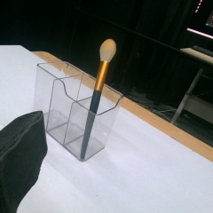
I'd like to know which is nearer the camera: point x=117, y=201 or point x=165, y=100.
Point x=117, y=201
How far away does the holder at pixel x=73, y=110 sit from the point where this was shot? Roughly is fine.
268 millimeters
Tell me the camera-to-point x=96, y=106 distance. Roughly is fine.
289 millimeters
